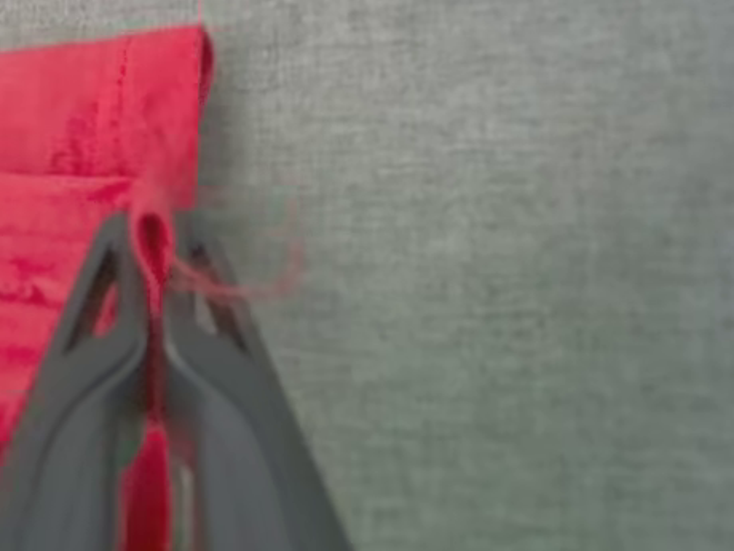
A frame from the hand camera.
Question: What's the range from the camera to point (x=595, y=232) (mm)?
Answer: 130 millimetres

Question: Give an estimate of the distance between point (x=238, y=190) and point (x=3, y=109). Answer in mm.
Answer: 45 millimetres

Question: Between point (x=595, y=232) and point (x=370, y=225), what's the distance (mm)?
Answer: 33 millimetres

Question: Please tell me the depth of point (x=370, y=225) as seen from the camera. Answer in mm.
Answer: 131 millimetres

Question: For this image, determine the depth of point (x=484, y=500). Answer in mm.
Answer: 129 millimetres

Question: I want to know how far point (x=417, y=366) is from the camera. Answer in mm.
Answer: 130 millimetres

